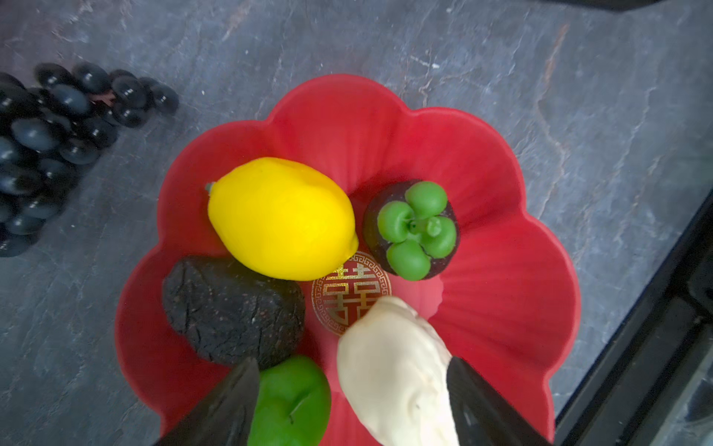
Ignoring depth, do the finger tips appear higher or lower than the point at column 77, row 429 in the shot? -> The finger tips are higher in the shot.
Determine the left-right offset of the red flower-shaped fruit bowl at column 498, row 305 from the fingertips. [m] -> 0.096 m right, approximately.
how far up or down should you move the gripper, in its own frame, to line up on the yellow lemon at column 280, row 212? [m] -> You'd move 0.036 m up.
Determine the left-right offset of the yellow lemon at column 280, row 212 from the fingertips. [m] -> 0.037 m left, approximately.
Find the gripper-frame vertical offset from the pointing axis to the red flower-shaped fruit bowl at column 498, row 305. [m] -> You'd move 0.031 m down.
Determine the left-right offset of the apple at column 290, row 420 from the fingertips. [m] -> 0.033 m left, approximately.
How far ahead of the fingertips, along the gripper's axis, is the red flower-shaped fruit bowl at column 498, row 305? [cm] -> The red flower-shaped fruit bowl at column 498, row 305: 6.3 cm.
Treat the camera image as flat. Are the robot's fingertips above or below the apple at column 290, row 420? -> In the camera image, the robot's fingertips are above the apple at column 290, row 420.
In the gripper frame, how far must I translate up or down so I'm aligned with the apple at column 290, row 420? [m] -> It's 0.054 m down in the gripper's frame.
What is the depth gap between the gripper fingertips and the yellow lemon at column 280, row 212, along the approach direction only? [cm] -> Still 5.3 cm.
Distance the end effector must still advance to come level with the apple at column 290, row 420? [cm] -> Around 1.0 cm to go.
